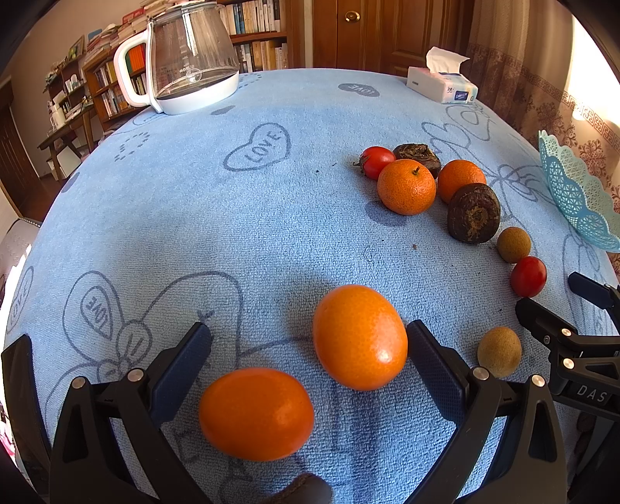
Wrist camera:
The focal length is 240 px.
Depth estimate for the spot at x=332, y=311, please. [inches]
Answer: 3.4 in
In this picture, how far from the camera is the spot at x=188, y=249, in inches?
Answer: 5.4 in
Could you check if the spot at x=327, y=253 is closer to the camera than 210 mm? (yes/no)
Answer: yes
